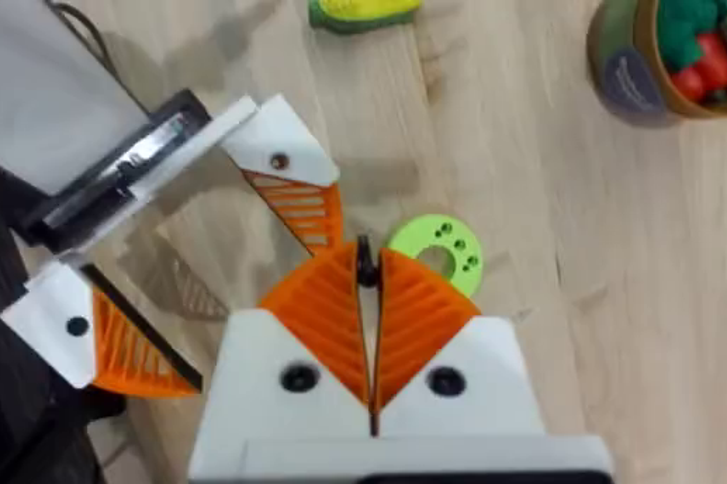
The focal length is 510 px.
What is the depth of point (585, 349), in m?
0.503
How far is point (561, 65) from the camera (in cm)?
45.2
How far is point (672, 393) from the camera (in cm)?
52.6
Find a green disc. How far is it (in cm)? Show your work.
Location: (433, 231)
Endpoints: (407, 223), (481, 269)
Apparent size = √((481 − 407)² + (269 − 223)²) = 87 px
True size ≈ 7.8 cm
Depth = focal length × true size ÷ apparent size = 510 × 7.8 ÷ 87 = 45.7 cm
